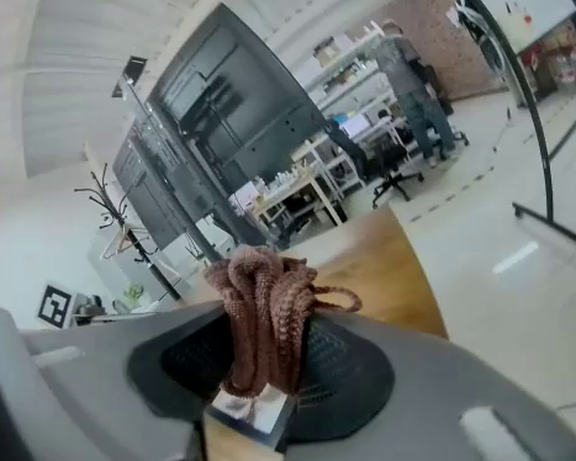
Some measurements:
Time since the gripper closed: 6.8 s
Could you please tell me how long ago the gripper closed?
6.8 seconds ago
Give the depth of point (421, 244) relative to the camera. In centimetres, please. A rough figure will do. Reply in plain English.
Point (421, 244) has a depth from the camera of 122 centimetres.
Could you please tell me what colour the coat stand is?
The coat stand is black.
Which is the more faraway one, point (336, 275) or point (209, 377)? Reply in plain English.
Comparing point (336, 275) with point (209, 377), the object at greater depth is point (336, 275).
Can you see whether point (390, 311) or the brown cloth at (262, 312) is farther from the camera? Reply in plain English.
Between point (390, 311) and the brown cloth at (262, 312), the greater distance from the camera belongs to point (390, 311).
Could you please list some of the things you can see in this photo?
I can see a cloth in a gripper, a coat stand, large screens, shelves, an office chair and a person standing.
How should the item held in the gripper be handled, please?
Grip it firmly; it's soft and flexible.
